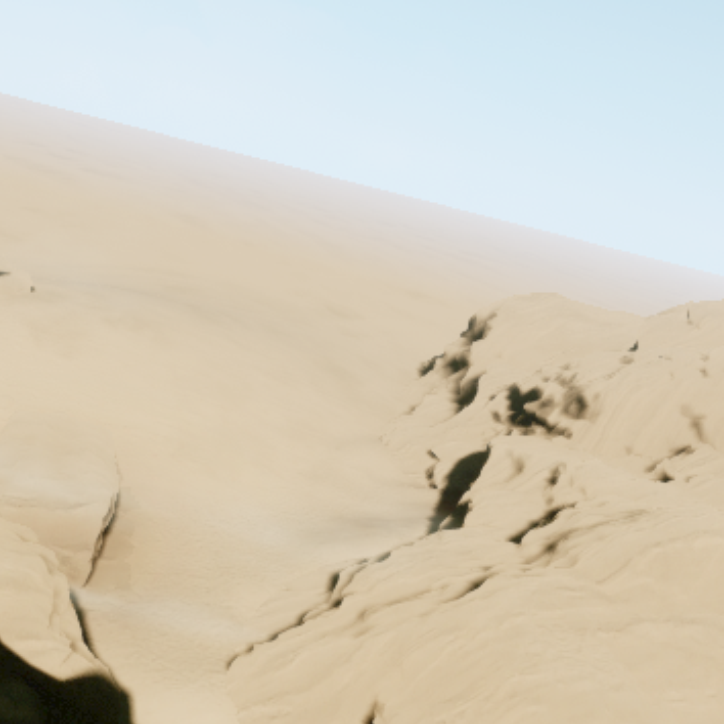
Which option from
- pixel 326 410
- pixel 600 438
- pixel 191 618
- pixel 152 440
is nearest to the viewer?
pixel 191 618

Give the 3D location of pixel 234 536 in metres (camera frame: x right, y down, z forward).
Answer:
(-8.39, 11.52, 40.78)

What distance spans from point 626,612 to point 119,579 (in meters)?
25.4

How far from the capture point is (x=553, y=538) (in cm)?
3557

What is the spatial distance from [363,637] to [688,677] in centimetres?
1368

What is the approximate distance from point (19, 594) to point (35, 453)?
1706 centimetres

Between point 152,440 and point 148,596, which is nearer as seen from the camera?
point 148,596

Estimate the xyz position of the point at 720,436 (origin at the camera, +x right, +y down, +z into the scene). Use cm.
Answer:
(2318, 546, 4790)

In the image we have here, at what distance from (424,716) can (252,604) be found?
42.8 ft

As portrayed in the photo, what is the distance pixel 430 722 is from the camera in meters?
25.6

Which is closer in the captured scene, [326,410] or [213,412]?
[213,412]

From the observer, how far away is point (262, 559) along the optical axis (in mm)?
39369

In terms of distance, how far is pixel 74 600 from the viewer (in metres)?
31.6

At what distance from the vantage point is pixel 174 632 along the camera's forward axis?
31.7 meters

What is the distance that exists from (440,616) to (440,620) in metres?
0.25

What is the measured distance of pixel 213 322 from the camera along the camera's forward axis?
7142cm

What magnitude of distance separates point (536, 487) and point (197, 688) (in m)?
25.4

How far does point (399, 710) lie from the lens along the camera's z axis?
26.4 metres

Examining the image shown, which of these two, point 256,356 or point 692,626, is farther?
point 256,356

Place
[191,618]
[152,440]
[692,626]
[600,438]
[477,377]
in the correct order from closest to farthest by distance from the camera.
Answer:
[692,626]
[191,618]
[152,440]
[600,438]
[477,377]

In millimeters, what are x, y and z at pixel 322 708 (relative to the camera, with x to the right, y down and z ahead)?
(-1825, 15817, 28141)

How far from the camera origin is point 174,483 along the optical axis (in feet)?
140

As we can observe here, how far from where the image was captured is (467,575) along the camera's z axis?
32.9 metres
